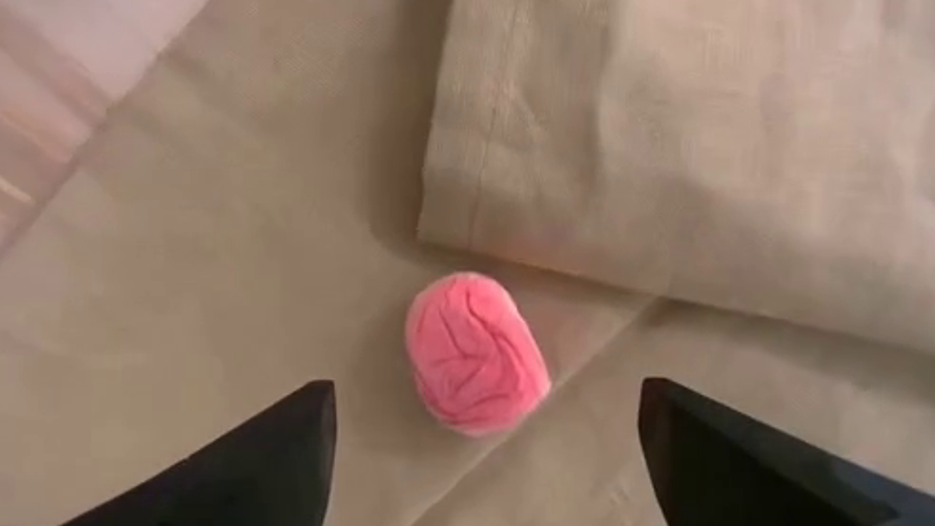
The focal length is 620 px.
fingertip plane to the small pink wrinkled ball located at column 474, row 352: 2.2 cm
